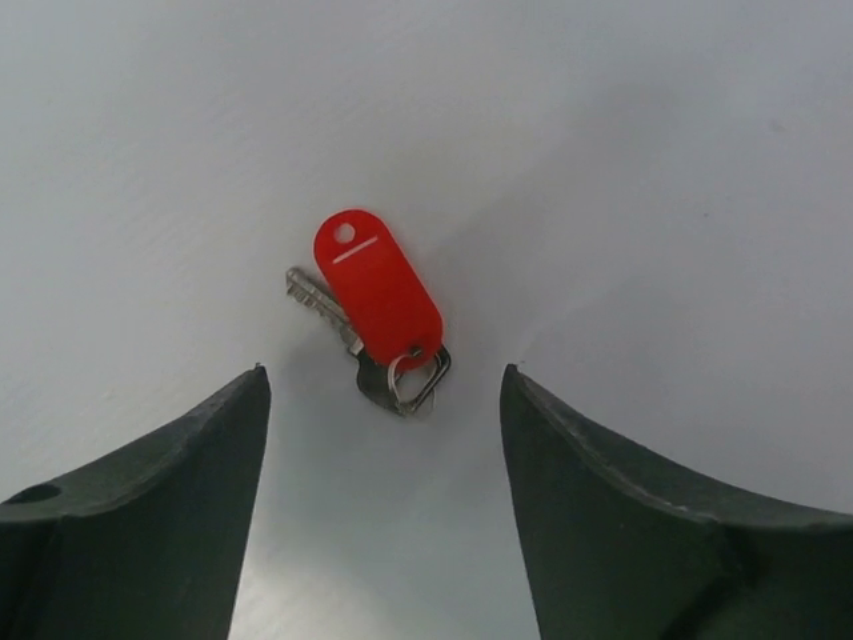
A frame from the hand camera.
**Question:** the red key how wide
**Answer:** around 0.021 metres

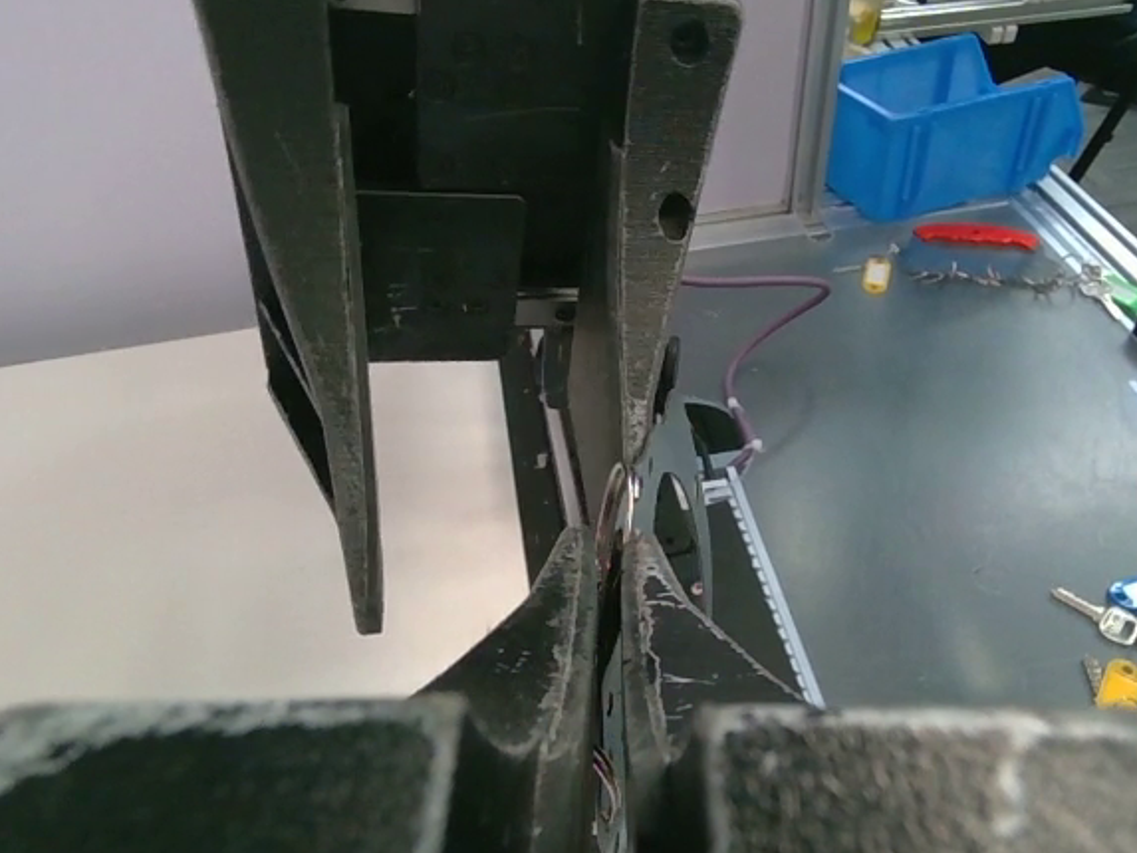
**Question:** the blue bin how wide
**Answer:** around 0.240 metres

